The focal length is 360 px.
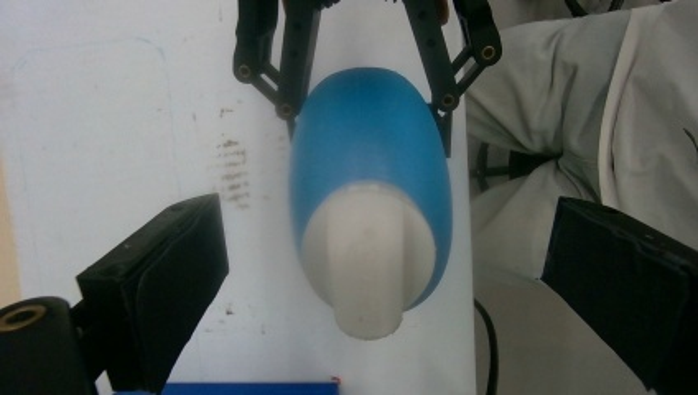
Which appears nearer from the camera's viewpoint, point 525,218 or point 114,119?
point 114,119

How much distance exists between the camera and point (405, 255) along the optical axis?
0.085m

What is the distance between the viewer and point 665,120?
365 millimetres

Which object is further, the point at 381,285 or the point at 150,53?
the point at 150,53

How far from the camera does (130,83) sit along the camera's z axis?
37.1 centimetres

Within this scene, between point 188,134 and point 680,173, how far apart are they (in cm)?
50.8

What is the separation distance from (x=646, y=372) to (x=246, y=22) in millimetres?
151

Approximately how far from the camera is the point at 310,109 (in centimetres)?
11.5

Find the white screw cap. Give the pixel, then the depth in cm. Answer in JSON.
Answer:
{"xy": [367, 255], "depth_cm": 8.3}

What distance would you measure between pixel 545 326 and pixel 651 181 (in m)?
0.782

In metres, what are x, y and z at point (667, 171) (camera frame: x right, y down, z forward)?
(0.334, -0.026, 0.369)

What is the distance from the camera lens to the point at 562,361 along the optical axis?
3.337 ft

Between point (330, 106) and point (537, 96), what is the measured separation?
16.91 inches

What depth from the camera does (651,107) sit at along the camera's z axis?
0.374m

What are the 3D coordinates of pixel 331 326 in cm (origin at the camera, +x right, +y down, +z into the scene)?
(-1.7, 13.5, 37.1)

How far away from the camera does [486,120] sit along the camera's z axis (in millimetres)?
481

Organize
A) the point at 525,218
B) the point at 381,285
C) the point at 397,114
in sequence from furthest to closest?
the point at 525,218 > the point at 397,114 > the point at 381,285

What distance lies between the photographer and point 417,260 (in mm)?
85
